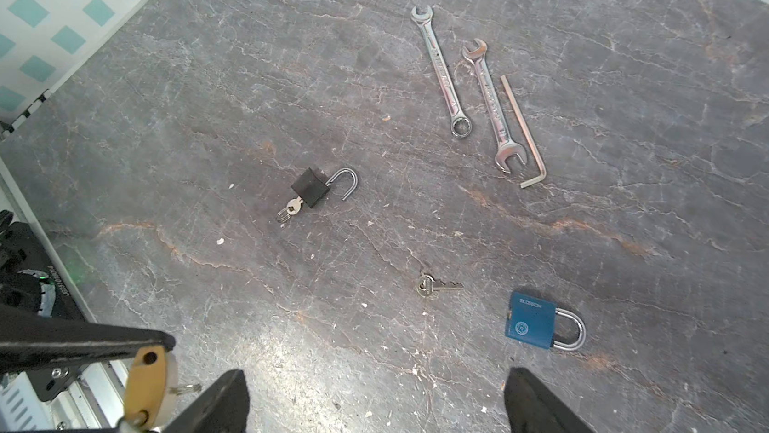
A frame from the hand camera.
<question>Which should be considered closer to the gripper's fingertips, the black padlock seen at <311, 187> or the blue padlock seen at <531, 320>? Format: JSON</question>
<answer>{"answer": "blue padlock"}</answer>
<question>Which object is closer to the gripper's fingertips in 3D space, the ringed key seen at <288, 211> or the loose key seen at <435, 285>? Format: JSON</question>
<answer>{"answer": "loose key"}</answer>
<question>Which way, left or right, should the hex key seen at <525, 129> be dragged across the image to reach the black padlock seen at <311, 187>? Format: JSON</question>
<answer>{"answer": "left"}</answer>
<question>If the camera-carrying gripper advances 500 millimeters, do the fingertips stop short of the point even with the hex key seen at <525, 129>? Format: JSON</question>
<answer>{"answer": false}</answer>
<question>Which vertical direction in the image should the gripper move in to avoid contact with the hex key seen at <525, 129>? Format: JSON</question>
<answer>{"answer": "down"}</answer>
